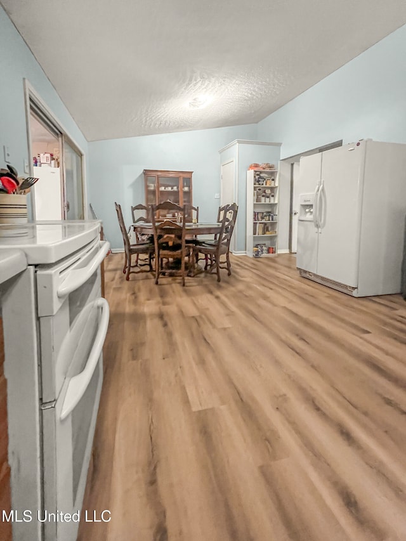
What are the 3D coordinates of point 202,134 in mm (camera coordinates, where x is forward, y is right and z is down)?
(6902, -7, -3111)

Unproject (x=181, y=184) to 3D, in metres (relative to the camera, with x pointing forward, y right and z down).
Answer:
(6.52, -0.46, -1.86)

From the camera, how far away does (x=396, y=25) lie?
3.40 metres

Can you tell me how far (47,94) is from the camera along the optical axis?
295cm

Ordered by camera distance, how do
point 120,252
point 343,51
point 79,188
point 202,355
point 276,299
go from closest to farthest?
point 202,355, point 276,299, point 343,51, point 79,188, point 120,252

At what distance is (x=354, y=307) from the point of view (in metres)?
3.00

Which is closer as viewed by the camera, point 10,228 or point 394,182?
point 10,228

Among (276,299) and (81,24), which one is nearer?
(81,24)

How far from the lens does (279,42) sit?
337 centimetres

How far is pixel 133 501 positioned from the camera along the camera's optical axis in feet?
3.25

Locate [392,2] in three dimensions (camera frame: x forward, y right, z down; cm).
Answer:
(296, 185, -262)

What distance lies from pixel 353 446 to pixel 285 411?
31 centimetres

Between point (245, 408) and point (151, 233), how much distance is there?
289 centimetres

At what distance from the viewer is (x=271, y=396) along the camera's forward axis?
5.10 feet

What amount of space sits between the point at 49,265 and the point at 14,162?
6.30 ft

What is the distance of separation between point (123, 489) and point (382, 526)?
2.70 feet

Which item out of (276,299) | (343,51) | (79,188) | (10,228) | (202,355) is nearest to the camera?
(10,228)

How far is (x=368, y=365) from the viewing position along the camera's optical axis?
1.88 metres

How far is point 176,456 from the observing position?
3.87 ft

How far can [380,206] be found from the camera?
331cm

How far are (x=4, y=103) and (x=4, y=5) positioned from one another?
2.00 feet

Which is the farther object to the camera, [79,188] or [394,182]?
[79,188]

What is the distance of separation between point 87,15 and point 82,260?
2324mm
